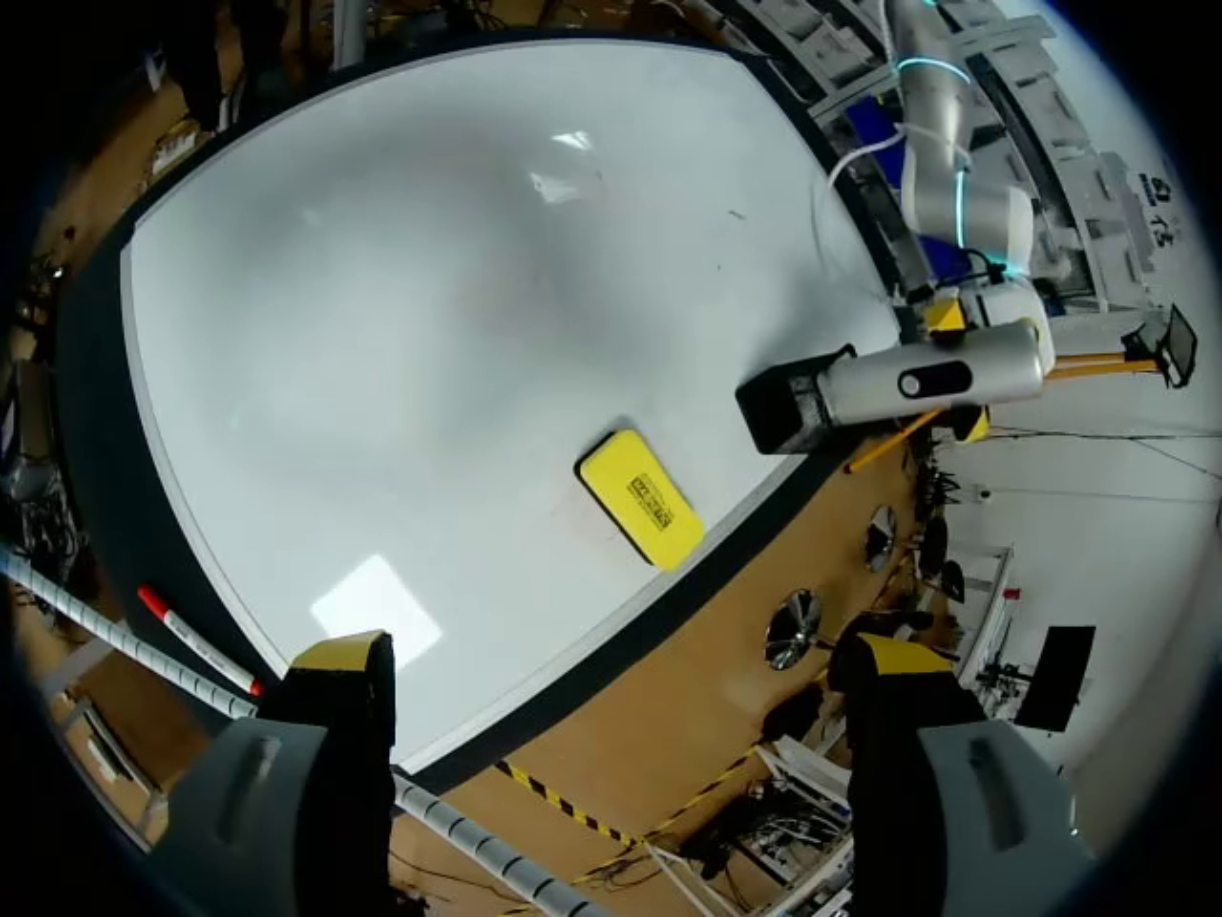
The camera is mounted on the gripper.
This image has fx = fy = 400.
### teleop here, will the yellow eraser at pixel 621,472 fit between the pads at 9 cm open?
yes

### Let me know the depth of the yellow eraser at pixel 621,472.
Approximately 28.5 cm.

